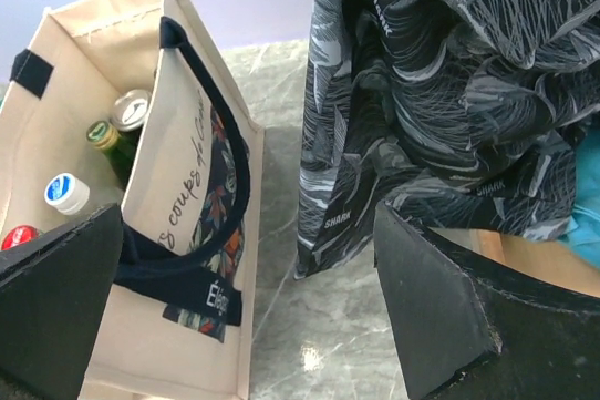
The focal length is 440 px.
Prompt: Going by the picture, should the dark bottle @ 103,136 be shifted left or right to make it more off-centre?
Response: left

Prompt: To centre the dark bottle @ 103,136 in the frame, would a right or left pan of the camera help?
Response: left

